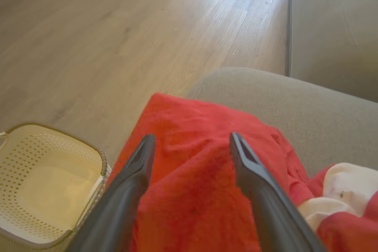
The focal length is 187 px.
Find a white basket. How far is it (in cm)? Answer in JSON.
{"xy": [34, 183], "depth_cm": 52.8}
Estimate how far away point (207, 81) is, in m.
0.33
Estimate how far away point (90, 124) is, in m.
0.70
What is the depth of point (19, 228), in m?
0.38
